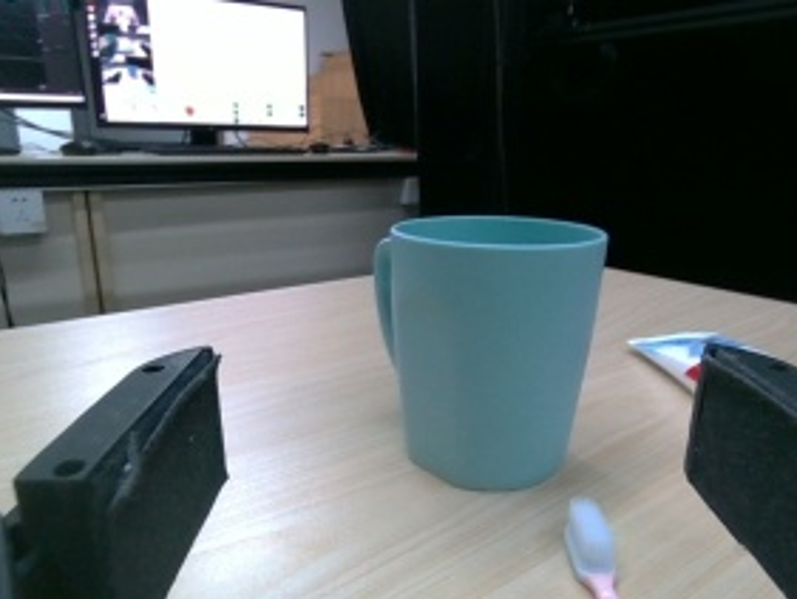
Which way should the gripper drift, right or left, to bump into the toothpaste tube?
Right.

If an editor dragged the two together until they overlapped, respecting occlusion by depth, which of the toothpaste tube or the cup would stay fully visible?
The cup.

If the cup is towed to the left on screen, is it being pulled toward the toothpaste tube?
No.

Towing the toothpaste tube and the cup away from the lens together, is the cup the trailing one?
Yes.

